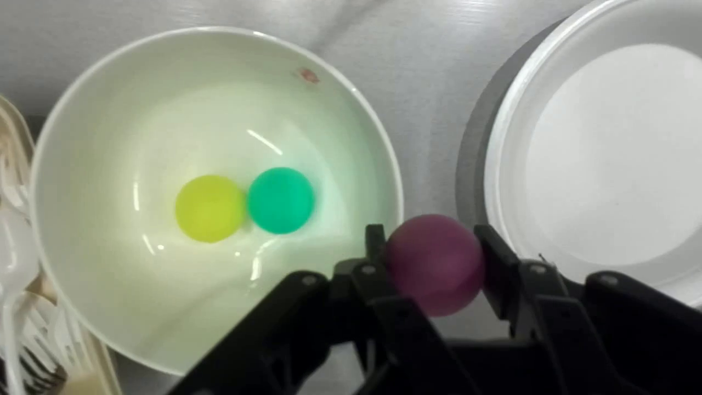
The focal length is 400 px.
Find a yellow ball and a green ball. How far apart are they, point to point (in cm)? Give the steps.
Yellow ball: at (209, 208), depth ≈ 23.5 cm
Green ball: at (281, 199), depth ≈ 23.2 cm
Offset across the image ≈ 4.3 cm
Depth offset = 23.5 - 23.2 = 0.3 cm
Total distance = √(offset across the image² + depth offset²) = √(4.3² + 0.3²) = 4.3 cm
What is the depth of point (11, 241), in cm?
24.8
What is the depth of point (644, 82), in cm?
26.9
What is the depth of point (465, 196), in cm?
27.7
